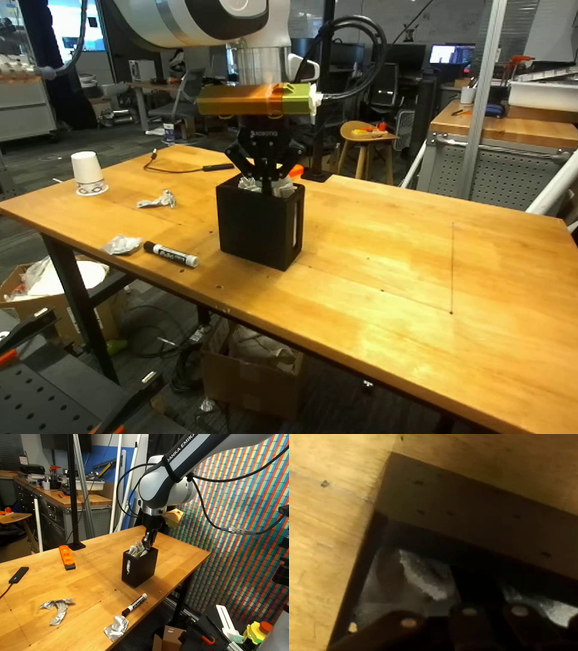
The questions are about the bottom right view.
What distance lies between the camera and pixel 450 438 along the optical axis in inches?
10.64

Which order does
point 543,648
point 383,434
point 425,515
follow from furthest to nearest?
1. point 383,434
2. point 425,515
3. point 543,648

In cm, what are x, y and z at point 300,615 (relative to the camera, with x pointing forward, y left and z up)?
(30.7, 9.5, -5.2)

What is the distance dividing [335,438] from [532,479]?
0.413 feet

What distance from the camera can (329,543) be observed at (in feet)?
0.950

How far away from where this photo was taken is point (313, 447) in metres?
0.268

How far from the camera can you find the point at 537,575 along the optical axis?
161 mm

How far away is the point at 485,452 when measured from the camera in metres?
0.274

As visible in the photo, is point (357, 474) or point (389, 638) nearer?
point (389, 638)

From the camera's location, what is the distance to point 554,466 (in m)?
0.279

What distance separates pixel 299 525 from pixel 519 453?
5.82 inches

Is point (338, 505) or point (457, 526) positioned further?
point (338, 505)

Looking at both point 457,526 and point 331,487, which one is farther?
point 331,487

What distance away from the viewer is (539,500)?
286 millimetres

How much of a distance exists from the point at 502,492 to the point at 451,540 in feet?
0.417

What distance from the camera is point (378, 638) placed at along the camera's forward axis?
0.108 metres

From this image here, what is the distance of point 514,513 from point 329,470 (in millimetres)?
120

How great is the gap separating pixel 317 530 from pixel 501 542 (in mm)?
154

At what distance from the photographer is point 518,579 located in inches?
6.35

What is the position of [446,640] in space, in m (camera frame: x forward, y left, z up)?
(0.116, -0.003, -0.026)

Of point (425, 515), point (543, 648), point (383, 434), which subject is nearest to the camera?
point (543, 648)

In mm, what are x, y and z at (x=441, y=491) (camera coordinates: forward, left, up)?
(214, -4, 25)
